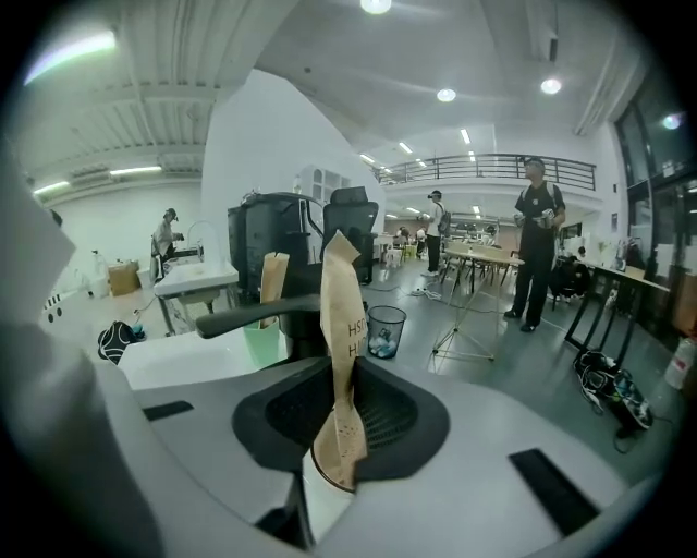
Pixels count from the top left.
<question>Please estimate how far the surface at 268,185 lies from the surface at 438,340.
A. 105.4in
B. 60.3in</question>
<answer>A</answer>
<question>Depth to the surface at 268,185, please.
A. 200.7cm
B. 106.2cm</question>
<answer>A</answer>
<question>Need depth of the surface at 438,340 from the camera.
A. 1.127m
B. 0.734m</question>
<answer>A</answer>
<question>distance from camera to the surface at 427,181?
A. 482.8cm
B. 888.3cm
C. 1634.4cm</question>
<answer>A</answer>
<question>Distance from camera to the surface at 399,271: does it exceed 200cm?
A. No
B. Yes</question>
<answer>B</answer>
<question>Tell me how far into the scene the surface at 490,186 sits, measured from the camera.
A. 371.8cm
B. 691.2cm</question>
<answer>A</answer>
